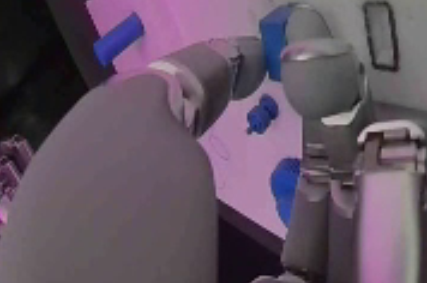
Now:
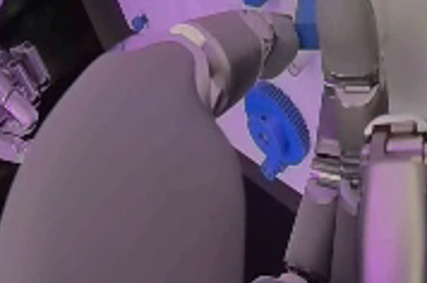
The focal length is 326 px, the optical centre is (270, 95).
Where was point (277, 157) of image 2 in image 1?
hidden
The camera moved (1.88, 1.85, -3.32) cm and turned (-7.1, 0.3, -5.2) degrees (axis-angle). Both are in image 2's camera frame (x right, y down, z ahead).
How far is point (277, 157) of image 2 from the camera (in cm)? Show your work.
Same point in image 1: hidden, so can't triangulate
Depth by eye ≈ 25.7 cm
